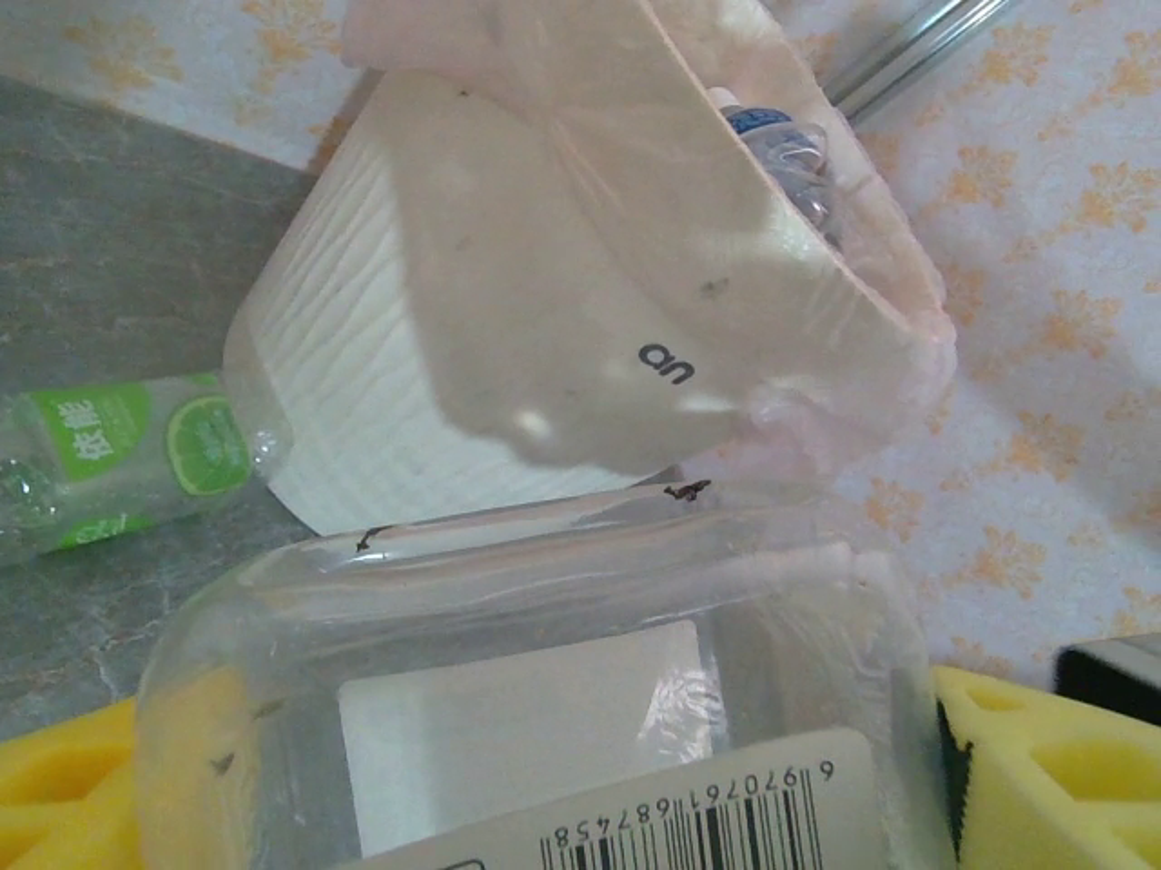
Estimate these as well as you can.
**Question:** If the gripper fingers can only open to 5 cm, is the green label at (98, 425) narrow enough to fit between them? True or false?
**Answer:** true

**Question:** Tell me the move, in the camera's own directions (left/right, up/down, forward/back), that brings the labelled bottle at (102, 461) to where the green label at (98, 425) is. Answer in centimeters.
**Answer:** 0.4 cm left / 1.4 cm up / 0.4 cm forward

